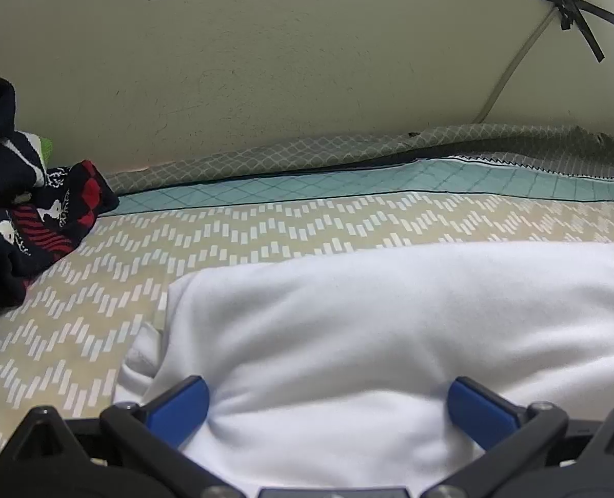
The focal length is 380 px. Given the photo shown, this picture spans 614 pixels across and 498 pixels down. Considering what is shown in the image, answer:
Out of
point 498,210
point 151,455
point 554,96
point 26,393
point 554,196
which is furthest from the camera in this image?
point 554,96

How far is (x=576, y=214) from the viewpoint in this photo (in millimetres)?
306

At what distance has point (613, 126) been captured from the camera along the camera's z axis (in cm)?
45.8

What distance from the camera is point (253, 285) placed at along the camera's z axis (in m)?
0.158

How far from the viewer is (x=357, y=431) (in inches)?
4.80

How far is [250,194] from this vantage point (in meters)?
0.337

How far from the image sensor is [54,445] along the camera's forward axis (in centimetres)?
7.2

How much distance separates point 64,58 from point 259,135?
0.241 metres

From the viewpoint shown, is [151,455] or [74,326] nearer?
[151,455]

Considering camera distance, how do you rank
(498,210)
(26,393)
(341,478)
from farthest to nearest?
1. (498,210)
2. (26,393)
3. (341,478)

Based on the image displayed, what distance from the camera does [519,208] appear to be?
1.000 feet

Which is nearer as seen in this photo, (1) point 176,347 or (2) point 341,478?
(2) point 341,478

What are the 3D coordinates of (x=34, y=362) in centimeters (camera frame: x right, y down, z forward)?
(-15.1, 5.6, 16.3)

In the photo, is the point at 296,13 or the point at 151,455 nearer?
the point at 151,455

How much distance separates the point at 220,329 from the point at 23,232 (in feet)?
0.724

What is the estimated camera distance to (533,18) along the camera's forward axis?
14.24 inches

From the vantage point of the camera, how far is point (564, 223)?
0.287 meters

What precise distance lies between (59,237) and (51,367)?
138 millimetres

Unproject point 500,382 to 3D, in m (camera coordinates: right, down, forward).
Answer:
(0.078, 0.053, 0.133)

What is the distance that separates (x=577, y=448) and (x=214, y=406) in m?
0.125

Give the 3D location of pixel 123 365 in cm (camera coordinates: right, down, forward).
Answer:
(-8.7, 5.2, 15.8)

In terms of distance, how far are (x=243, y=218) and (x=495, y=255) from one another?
18.6cm

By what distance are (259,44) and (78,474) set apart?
390 millimetres
